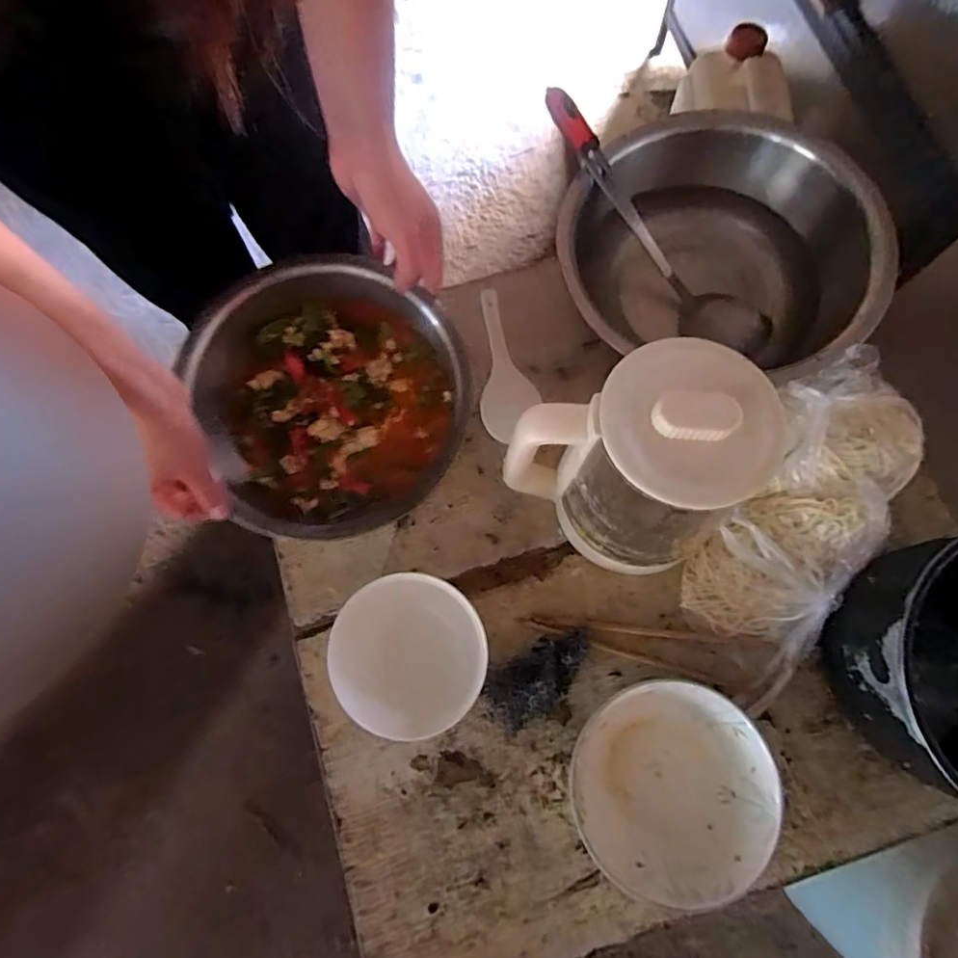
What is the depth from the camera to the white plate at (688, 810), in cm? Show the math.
Edges: (675, 679), (675, 910)
Physical size across the view ≈ 20.4 cm
Apparent size = 910 - 679 = 231 px
Focal length ≈ 550 px
Distance = focal length × physical size / apparent size = 550 × 20.4 / 231 = 48.6 cm
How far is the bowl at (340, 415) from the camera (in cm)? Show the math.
Edges: (173, 370), (469, 370)
Physical size across the view ≈ 28.3 cm
Apparent size = 469 - 173 = 296 px
Distance = focal length × physical size / apparent size = 550 × 28.3 / 296 = 52.6 cm
